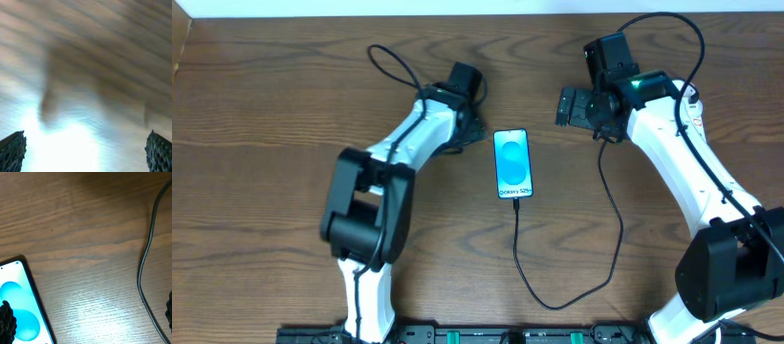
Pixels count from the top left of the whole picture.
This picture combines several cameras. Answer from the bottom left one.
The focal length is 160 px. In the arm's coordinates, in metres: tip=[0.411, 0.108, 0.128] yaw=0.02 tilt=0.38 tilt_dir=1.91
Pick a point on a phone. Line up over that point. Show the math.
Phone: pixel (21, 303)
Spot straight below the gripper: (96, 274)
Error right in the image: about -0.115 m
Error up in the image: about -0.047 m
Image right, in the arm's axes = (cos(yaw), sin(yaw)) = (cos(0.02), sin(0.02)) = (1.000, 0.020)
Image up, in the arm's axes = (-sin(yaw), cos(yaw)) = (-0.020, 1.000)
Move = error right * image right + error up * image up = -0.115 * (1.000, 0.020) + (-0.047) * (-0.020, 1.000) = (-0.114, -0.049) m
Goal = tip + move = (0.411, 0.108) + (-0.114, -0.049) = (0.297, 0.059) m
Distance to move = sqrt((-0.114)^2 + (-0.049)^2) = 0.124 m
Lined up before moving (within 0.02 m)? 0.124 >= 0.02, so no
